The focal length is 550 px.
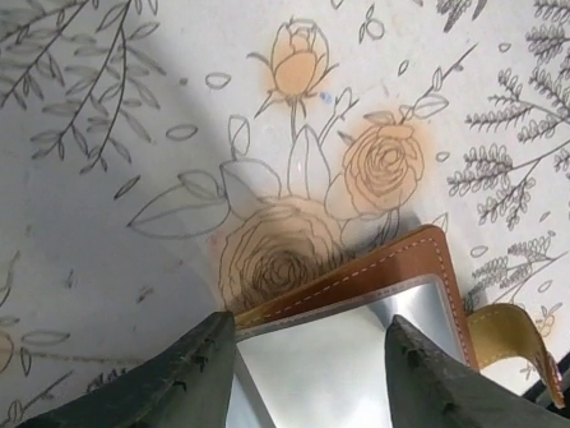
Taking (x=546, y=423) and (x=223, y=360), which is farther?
(x=223, y=360)

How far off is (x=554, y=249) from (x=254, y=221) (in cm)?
11.5

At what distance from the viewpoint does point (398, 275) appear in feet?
0.52

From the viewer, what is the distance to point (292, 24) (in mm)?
143

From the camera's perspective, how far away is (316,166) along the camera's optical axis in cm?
15.4

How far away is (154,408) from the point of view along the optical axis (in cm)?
8.1

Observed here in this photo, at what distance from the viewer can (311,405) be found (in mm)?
161

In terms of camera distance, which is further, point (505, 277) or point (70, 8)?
point (505, 277)

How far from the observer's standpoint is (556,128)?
181 mm

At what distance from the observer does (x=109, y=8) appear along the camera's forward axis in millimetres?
127

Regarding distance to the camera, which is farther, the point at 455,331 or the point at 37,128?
the point at 455,331

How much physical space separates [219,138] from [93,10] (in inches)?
1.56

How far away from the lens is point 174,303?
5.80 inches

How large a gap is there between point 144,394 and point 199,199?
0.213 ft

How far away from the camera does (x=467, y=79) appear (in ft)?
0.54

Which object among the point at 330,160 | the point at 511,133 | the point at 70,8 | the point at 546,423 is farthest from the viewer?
the point at 511,133

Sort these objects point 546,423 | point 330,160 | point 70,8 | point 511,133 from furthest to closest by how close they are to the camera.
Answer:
1. point 511,133
2. point 330,160
3. point 70,8
4. point 546,423

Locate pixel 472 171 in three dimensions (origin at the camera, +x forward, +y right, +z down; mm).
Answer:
(173, 60, -13)

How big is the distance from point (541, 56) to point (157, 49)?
0.387ft

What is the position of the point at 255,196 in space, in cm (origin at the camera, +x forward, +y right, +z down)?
(14.9, -0.8, -0.5)

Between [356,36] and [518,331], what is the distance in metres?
0.11

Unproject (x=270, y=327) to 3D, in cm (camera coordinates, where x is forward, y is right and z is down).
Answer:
(15.3, -0.4, 3.2)

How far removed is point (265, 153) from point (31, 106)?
5.6 cm
